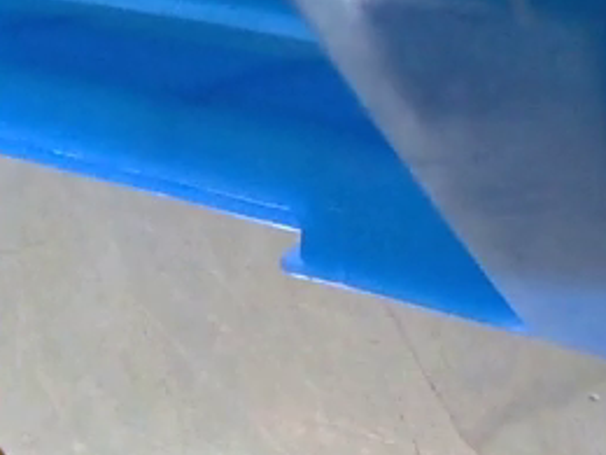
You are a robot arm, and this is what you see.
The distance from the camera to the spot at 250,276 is 172 millimetres.
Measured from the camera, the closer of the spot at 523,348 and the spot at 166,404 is the spot at 523,348.
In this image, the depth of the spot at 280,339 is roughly 172 millimetres.
